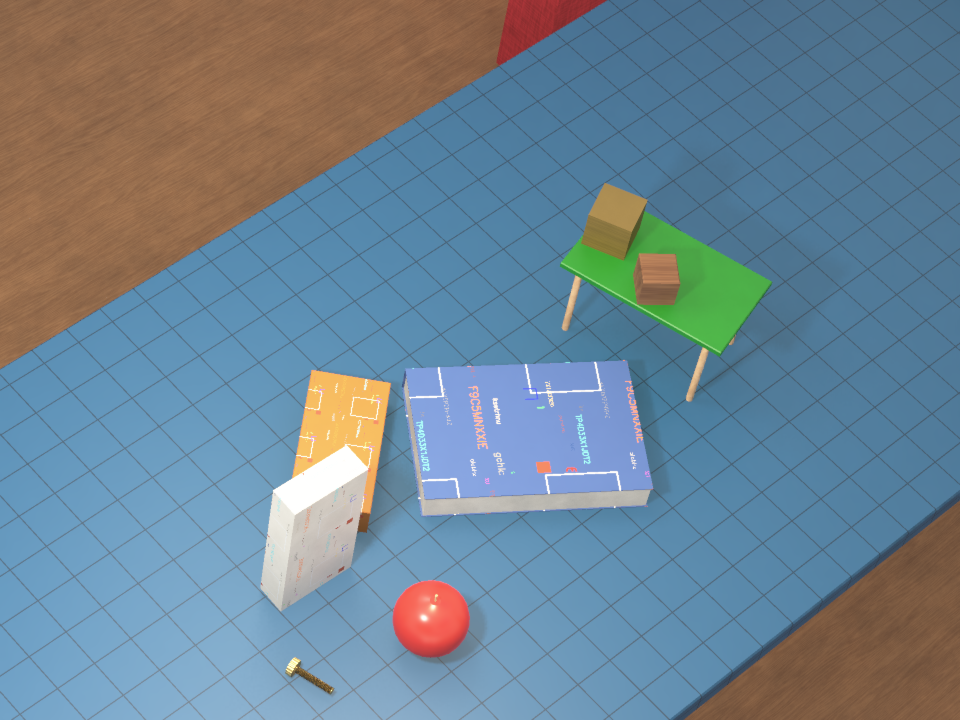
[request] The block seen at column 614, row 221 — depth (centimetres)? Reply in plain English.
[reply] Approximately 298cm.
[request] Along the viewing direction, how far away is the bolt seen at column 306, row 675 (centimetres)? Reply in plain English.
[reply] About 278cm from the camera.
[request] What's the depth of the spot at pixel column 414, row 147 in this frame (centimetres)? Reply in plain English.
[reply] 322cm, roughly.
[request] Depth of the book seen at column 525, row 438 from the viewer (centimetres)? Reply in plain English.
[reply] Maybe 296cm.
